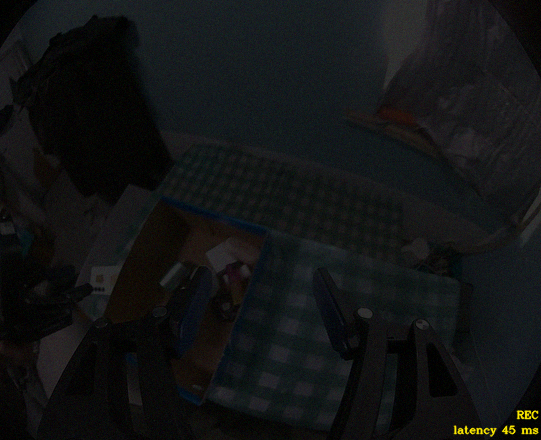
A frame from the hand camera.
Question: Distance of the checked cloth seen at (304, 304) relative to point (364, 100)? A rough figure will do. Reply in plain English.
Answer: The vector from point (364, 100) to the checked cloth seen at (304, 304) has a length of 65 centimetres.

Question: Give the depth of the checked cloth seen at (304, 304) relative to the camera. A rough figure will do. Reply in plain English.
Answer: The distance from the camera to the checked cloth seen at (304, 304) is 38 centimetres.

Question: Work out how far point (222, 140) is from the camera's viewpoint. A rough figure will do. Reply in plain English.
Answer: The depth at point (222, 140) is 101 centimetres.

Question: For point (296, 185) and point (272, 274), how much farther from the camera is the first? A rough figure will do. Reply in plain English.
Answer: Relative to point (272, 274), point (296, 185) is further back by 50 centimetres.

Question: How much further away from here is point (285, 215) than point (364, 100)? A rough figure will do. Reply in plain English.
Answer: The distance from the camera to point (285, 215) exceeds that to point (364, 100) by 29 centimetres.

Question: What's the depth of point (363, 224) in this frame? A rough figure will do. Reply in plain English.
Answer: From where the picture was taken, point (363, 224) is about 82 centimetres away.

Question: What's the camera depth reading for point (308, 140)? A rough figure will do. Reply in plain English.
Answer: Point (308, 140) has a depth from the camera of 82 centimetres.

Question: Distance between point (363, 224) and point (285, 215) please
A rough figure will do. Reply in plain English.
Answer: Measured point to point, point (363, 224) and point (285, 215) are 34 centimetres apart.

